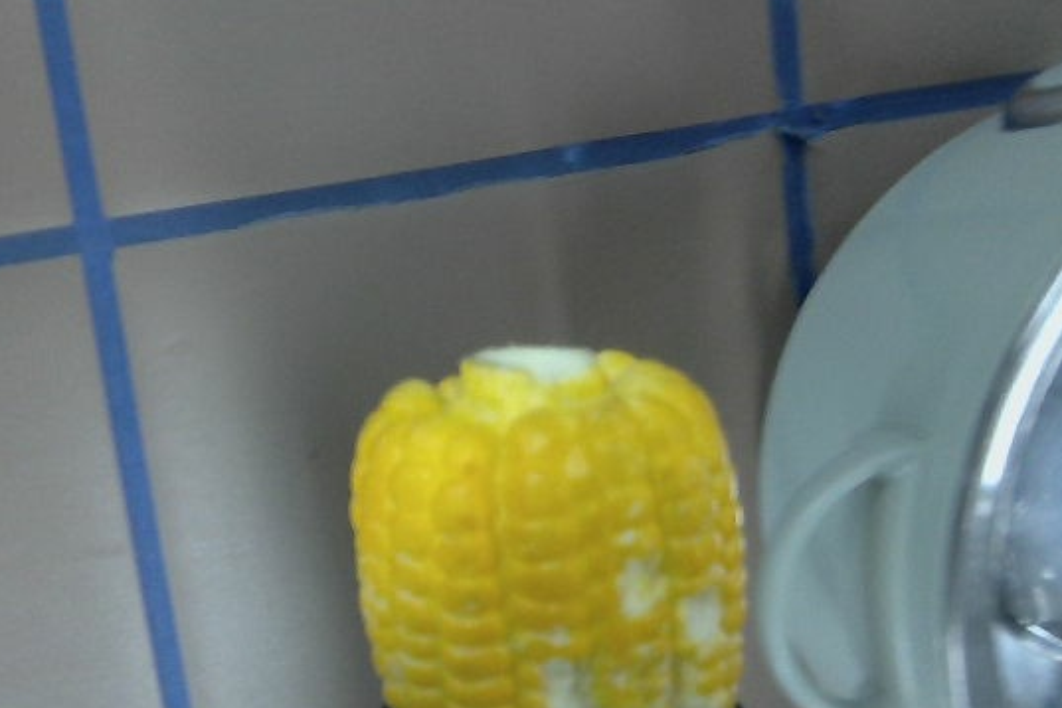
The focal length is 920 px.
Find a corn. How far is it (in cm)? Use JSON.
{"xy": [546, 517], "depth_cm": 10.6}
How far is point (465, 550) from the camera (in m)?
0.108
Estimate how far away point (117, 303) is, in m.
0.319
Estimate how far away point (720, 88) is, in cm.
32.2
